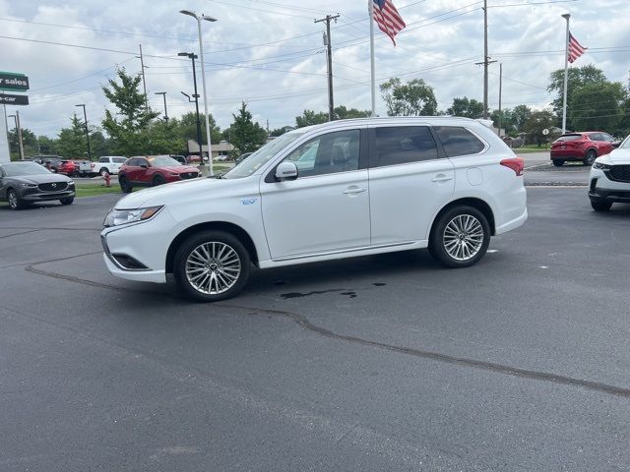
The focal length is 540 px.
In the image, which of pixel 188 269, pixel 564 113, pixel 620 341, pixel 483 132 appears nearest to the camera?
pixel 620 341

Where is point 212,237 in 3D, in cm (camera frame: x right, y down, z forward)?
(-112, 2, 587)

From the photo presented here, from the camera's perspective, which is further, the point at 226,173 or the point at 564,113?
the point at 564,113

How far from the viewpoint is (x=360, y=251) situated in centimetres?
643

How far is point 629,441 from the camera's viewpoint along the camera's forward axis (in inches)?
117

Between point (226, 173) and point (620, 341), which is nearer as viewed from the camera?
point (620, 341)

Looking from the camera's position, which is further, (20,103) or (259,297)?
(20,103)

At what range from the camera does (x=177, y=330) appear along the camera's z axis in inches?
201

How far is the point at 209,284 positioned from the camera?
594cm

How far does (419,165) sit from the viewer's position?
6.67 metres

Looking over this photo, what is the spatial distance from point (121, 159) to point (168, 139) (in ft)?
57.6

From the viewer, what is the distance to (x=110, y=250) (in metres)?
5.84

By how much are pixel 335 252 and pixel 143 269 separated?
215cm

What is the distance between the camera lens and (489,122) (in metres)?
7.50

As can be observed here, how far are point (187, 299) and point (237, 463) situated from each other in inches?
134

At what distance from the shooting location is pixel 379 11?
21.2 metres

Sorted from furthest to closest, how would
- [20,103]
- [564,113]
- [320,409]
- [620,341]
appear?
1. [564,113]
2. [20,103]
3. [620,341]
4. [320,409]

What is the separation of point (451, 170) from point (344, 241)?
167cm

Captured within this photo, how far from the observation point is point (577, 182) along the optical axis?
18062mm

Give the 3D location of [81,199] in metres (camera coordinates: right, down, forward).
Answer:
(-9.70, -1.53, 22.47)

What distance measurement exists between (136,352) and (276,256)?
6.57 feet

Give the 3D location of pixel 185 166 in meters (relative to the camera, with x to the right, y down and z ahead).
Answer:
(-5.62, -3.01, 23.50)

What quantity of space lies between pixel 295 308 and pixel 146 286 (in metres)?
2.32
